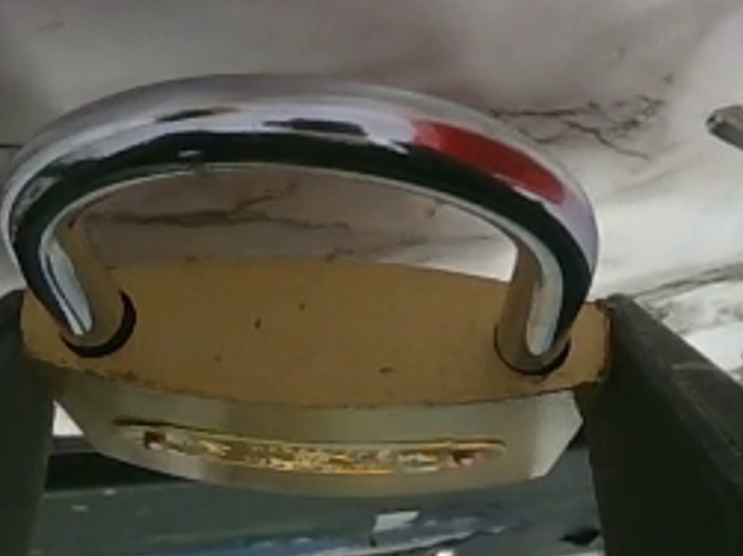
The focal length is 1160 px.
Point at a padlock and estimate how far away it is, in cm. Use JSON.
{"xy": [267, 374], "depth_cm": 13.4}
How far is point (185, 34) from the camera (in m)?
0.12
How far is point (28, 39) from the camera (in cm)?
11.1
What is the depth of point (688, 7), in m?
0.14
